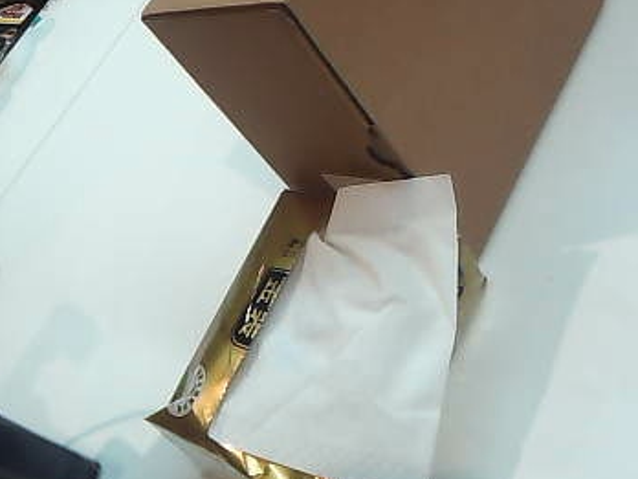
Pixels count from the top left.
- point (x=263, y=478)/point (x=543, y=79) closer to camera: point (x=263, y=478)
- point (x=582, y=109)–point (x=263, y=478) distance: 10 in
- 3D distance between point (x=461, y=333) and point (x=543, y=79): 5 in
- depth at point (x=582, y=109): 17 in
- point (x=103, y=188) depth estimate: 24 in
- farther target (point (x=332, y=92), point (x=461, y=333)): point (x=461, y=333)
